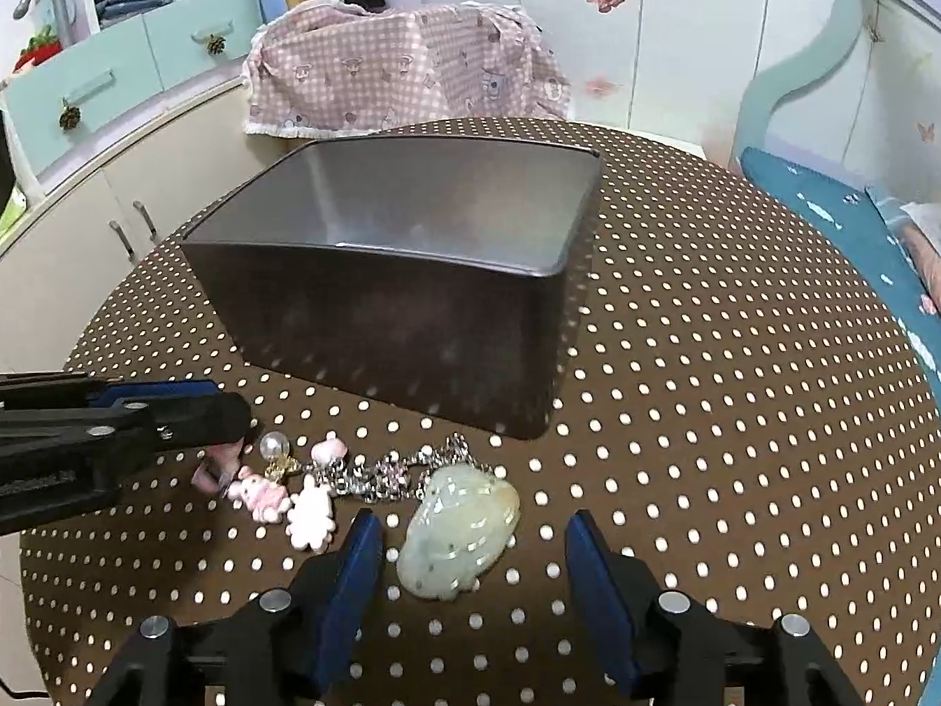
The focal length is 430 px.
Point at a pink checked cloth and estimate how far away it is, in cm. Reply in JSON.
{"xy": [404, 68], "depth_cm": 66.3}
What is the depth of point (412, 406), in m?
0.157
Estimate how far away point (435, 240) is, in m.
0.206
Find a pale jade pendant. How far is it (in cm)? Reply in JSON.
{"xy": [460, 540], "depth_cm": 11.9}
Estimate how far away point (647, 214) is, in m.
0.238
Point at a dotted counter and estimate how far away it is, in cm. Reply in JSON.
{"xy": [719, 348], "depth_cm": 16.9}
